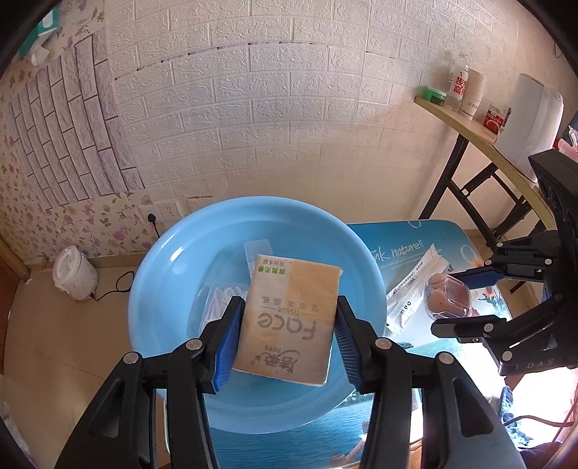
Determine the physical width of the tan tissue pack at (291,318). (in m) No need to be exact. Something like 0.04 metres.
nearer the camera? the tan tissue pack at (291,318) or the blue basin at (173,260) The tan tissue pack is nearer.
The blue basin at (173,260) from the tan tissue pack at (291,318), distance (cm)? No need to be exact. Somewhere around 19 centimetres.
